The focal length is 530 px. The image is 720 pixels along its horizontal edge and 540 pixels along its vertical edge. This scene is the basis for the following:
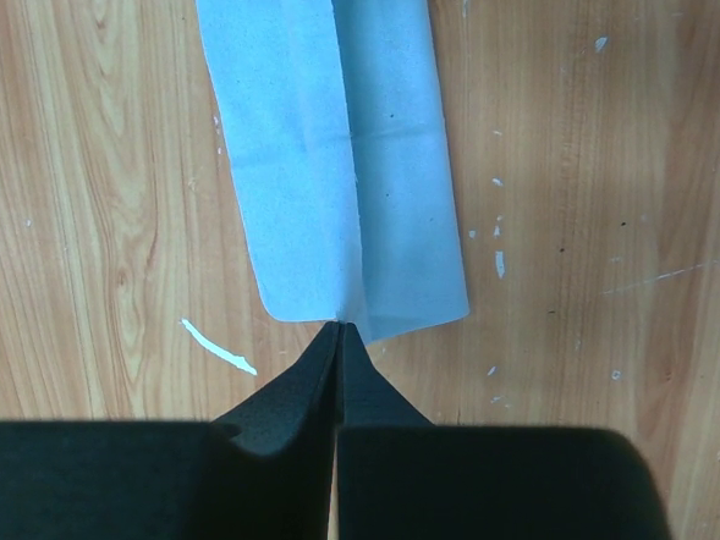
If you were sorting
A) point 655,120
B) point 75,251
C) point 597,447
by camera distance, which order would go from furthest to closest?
point 75,251 > point 655,120 > point 597,447

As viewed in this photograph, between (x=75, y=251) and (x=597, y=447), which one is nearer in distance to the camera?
(x=597, y=447)

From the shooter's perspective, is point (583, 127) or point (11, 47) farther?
point (11, 47)

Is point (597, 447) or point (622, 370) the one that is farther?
point (622, 370)

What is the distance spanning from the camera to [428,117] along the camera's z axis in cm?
15.9

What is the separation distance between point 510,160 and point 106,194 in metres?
0.140

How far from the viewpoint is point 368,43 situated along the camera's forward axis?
0.508 ft

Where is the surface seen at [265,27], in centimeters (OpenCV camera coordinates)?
(-2.9, -7.5, 16.1)

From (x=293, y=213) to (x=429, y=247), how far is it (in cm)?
4.7

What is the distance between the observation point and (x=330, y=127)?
16.3cm

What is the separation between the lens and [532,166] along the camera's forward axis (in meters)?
0.160

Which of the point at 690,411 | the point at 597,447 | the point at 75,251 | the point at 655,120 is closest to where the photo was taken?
the point at 597,447

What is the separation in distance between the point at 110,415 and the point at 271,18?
166 mm

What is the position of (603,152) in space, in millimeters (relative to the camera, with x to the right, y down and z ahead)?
(73, -35, 156)

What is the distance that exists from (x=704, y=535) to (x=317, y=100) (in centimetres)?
20.0

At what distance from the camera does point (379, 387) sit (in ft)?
0.317

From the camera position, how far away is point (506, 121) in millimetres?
158

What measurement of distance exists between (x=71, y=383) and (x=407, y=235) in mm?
152

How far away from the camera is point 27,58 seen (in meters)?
0.179

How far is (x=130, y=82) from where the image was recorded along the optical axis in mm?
175

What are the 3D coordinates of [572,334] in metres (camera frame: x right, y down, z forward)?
(0.070, 0.021, 0.173)

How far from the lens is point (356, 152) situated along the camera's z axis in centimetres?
16.3
